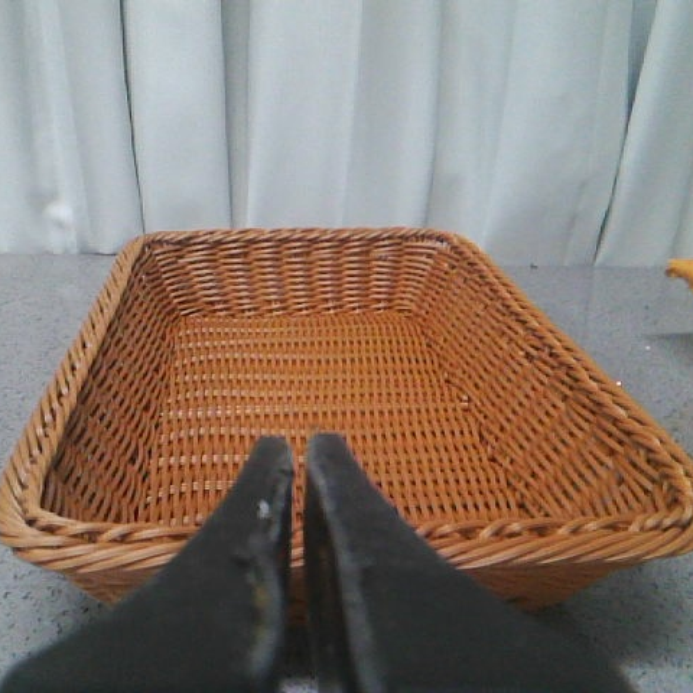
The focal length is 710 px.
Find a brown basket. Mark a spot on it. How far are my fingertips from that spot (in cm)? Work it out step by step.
Where the fingertips would meet: at (294, 520), depth: about 11.6 cm
Brown basket: at (387, 338), depth: about 48.1 cm
Forward = object depth - fingertip depth = 48.1 - 11.6 = 36.5 cm
Right of the fingertips: about 6.2 cm
Down from the fingertips: about -1.9 cm
Total distance = sqrt(forward^2 + right^2 + down^2) = sqrt(36.5^2 + 6.2^2 + (-1.9)^2) = 37.1 cm
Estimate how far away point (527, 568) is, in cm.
22.5
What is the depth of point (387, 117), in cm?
63.3
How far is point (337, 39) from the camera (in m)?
0.60
